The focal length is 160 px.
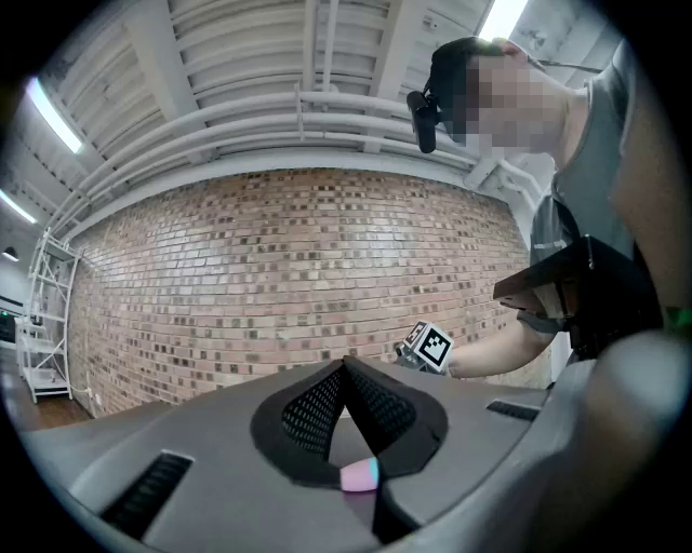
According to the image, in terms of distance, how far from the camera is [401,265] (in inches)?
39.74

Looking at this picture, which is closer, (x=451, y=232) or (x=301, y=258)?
(x=301, y=258)

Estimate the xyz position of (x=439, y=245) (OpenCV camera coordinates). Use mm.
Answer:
(692, -206, 1109)

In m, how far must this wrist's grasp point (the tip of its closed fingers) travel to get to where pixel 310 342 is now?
0.774

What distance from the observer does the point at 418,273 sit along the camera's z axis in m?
1.007

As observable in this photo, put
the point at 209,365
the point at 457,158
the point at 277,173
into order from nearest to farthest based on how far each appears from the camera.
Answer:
the point at 209,365
the point at 277,173
the point at 457,158

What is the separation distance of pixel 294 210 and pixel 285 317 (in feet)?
2.289

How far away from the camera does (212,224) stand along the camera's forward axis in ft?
3.050

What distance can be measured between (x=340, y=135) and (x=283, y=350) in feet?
5.053

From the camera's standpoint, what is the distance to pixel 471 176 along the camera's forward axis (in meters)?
1.365

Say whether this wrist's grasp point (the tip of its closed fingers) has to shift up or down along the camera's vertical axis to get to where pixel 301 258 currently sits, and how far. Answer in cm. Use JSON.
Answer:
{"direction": "up", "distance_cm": 14.0}

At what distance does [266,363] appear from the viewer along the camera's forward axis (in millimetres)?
729

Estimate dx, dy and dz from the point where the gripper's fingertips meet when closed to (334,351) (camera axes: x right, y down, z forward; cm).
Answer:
(-6.8, 35.3, 68.6)

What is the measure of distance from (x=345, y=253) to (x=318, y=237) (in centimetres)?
19.8

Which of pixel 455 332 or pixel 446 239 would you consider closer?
pixel 455 332

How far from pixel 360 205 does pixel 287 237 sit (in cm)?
56.0

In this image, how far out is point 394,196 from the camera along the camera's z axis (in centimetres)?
120.5

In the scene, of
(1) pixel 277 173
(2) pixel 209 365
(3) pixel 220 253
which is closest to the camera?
(2) pixel 209 365

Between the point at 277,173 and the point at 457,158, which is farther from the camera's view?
the point at 457,158

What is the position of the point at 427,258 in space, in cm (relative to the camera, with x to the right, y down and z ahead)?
(56.0, -10.1, 105.5)

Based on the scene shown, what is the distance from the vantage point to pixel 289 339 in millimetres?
784

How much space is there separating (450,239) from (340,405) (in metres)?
1.387

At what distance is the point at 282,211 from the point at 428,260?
1.050m

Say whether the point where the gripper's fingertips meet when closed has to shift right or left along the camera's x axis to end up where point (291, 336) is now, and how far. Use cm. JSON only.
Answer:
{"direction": "left", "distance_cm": 29.1}

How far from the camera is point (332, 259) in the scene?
95.7 cm

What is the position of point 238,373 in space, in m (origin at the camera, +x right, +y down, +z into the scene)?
(-0.566, 0.526, 0.687)

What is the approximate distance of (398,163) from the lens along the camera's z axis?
4.472ft
